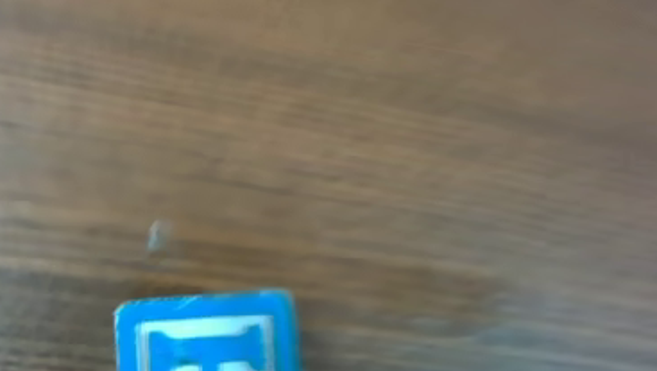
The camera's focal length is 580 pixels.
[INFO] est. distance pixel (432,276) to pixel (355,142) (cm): 4
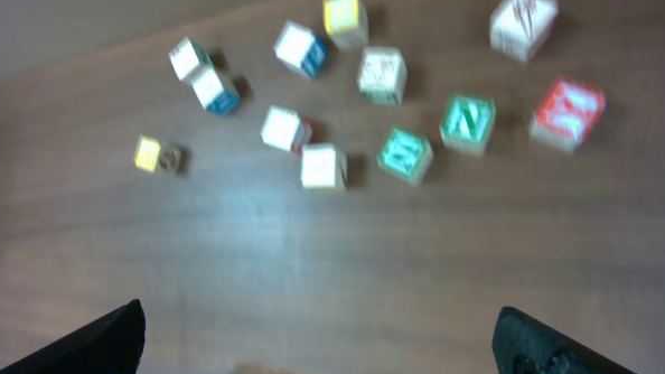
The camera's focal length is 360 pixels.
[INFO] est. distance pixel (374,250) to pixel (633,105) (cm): 21
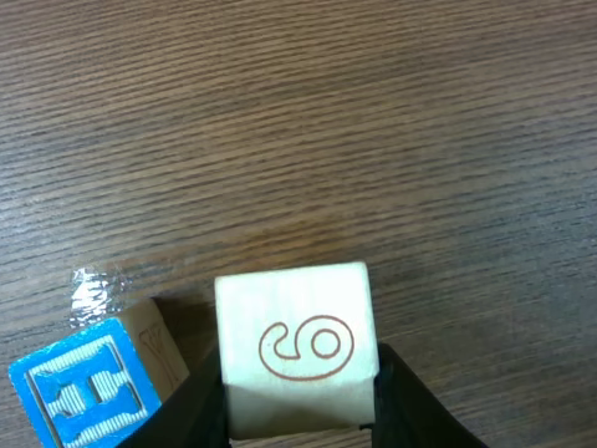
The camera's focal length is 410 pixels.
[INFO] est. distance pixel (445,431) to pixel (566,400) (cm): 11
